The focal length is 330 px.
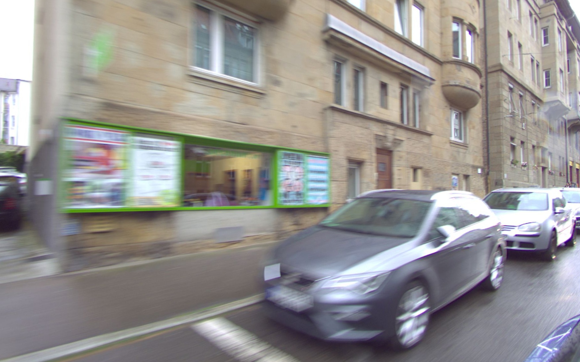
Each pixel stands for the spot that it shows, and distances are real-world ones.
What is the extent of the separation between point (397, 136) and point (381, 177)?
4.82 ft

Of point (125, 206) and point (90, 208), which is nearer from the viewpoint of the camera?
point (90, 208)

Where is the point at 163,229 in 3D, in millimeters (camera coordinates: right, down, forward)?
(-2349, 866, 6091)

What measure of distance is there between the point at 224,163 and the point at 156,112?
5.49m

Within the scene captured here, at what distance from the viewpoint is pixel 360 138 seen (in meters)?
9.94

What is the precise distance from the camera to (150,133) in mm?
5873

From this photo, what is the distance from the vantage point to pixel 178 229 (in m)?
6.29

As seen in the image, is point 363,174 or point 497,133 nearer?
point 363,174

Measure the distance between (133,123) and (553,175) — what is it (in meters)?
31.8

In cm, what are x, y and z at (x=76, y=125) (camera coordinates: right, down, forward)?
(-334, -83, 510)

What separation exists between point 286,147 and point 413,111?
22.3 feet

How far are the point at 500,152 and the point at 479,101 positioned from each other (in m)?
4.15

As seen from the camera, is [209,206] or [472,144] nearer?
[209,206]

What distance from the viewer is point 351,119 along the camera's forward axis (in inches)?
381

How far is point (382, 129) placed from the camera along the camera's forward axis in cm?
1073

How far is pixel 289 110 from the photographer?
835 cm

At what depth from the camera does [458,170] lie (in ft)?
48.4

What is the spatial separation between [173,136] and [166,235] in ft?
5.92

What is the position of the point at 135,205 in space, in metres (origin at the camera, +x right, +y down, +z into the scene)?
(-2.66, 0.40, 5.61)

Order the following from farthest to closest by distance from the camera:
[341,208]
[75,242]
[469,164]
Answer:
1. [469,164]
2. [75,242]
3. [341,208]

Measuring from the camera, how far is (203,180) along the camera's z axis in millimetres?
12469

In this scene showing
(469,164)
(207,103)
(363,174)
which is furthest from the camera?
(469,164)

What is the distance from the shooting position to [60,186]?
4.85 metres
